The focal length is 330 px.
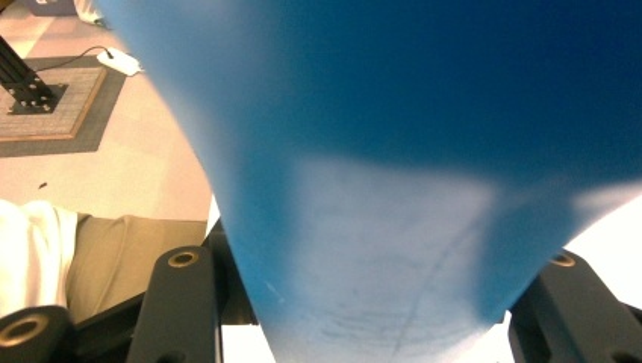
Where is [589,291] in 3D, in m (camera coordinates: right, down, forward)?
(0.053, 0.022, 0.064)

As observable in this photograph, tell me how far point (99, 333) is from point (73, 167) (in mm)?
1379

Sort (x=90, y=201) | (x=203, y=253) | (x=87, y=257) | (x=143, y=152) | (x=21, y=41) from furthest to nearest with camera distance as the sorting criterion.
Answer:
1. (x=21, y=41)
2. (x=143, y=152)
3. (x=90, y=201)
4. (x=87, y=257)
5. (x=203, y=253)

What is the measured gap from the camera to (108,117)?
4.276 ft

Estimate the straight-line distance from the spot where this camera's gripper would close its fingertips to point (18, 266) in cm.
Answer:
38.8

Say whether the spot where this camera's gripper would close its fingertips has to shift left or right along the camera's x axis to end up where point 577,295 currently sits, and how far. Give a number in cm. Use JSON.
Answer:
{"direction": "right", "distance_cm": 4.0}

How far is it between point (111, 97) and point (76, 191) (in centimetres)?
47.2

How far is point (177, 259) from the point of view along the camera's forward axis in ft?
0.25

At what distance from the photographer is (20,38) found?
5.254 ft

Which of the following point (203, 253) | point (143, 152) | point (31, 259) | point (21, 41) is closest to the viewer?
point (203, 253)

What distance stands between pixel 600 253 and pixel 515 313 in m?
0.29

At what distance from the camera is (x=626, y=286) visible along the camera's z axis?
0.27 meters

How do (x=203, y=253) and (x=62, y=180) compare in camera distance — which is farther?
(x=62, y=180)

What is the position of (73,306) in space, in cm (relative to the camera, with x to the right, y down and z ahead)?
(-27.1, 13.8, 35.7)

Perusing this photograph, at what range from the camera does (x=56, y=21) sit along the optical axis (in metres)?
1.68

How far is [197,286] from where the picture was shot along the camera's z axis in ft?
0.22

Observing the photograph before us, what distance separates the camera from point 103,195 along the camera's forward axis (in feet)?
3.58

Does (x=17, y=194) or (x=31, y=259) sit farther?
(x=17, y=194)

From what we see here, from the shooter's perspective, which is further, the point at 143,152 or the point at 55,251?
the point at 143,152

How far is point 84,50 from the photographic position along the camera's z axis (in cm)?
153.6

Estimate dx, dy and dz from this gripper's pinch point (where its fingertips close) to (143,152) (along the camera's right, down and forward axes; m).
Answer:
(-0.664, -0.112, 1.095)

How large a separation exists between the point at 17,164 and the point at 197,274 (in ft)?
5.01

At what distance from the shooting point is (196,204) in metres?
1.08

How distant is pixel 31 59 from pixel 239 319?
2009 mm

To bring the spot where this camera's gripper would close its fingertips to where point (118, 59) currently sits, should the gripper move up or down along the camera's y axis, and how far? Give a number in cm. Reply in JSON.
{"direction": "up", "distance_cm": 55.7}

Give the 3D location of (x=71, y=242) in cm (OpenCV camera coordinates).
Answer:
(-28.9, 7.2, 37.9)
